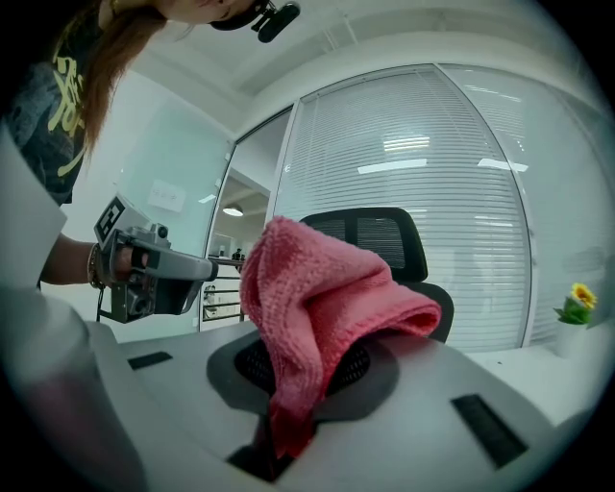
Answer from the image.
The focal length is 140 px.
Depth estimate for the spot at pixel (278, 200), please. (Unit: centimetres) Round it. 77 cm
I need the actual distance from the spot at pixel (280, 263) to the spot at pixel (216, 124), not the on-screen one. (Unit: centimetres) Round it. 202 cm
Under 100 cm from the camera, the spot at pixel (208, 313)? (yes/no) No
